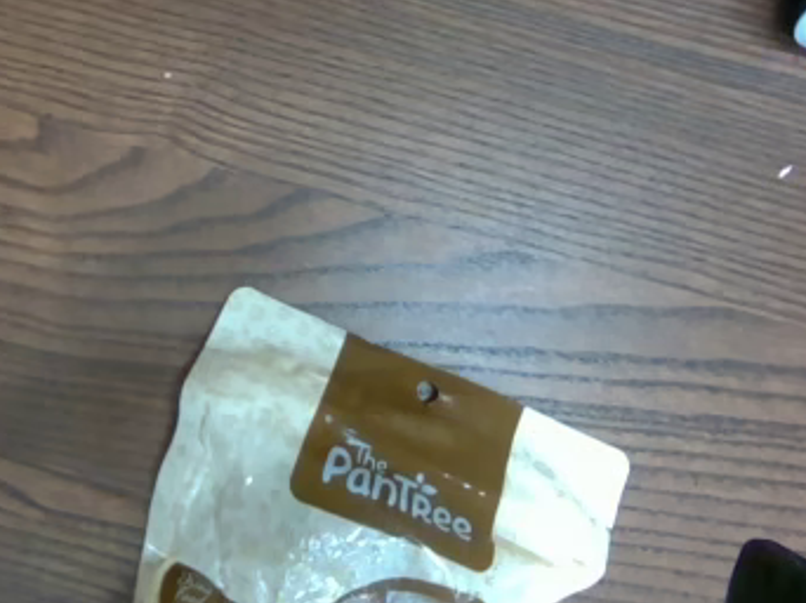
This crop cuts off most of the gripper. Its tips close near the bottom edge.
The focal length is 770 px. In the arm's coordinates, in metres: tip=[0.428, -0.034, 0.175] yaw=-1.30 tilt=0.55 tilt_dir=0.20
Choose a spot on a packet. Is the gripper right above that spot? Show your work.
Packet: pixel (380, 521)
Going straight down, the gripper lands at: (286, 452)
Error right in the picture ≈ 0.033 m
Error up in the picture ≈ -0.023 m
Picture right, in the arm's axes = (cos(yaw), sin(yaw)) = (cos(-1.30), sin(-1.30)) = (0.267, -0.964)
Picture up, in the arm's axes = (-sin(yaw), cos(yaw)) = (0.964, 0.267)
Move = error right × picture right + error up × picture up = 0.033 × (0.267, -0.964) + (-0.023) × (0.964, 0.267) = (-0.013, -0.038) m
New position = tip + move = (0.428, -0.034) + (-0.013, -0.038) = (0.415, -0.072) m
Distance to move = √((-0.013)² + (-0.038)²) = 0.040 m
Lined up (within 0.02 m)? 0.040 ≥ 0.02, so no
